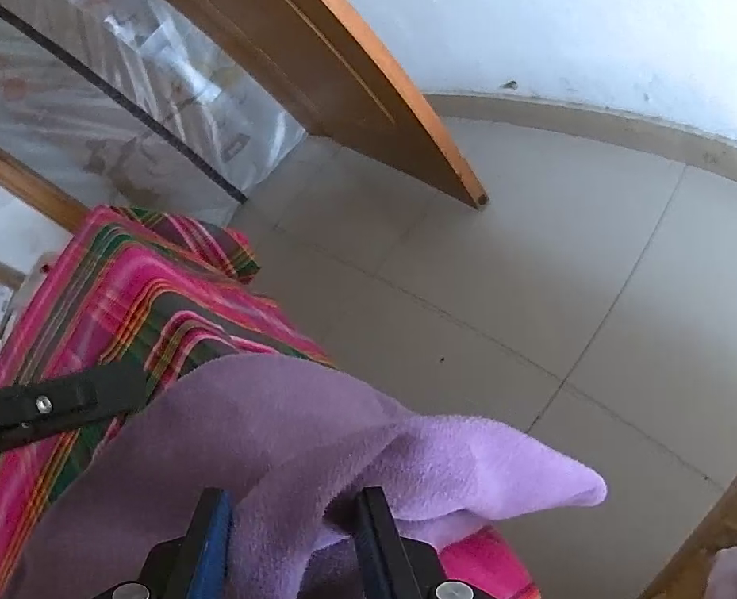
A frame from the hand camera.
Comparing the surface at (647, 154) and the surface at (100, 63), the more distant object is the surface at (100, 63).
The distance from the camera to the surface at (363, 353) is 1203 mm.
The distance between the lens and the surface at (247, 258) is 814 mm.
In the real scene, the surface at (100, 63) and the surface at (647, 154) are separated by 1782 mm, point to point.
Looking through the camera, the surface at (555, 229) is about 1066 mm away.
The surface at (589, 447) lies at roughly 782 mm from the camera.
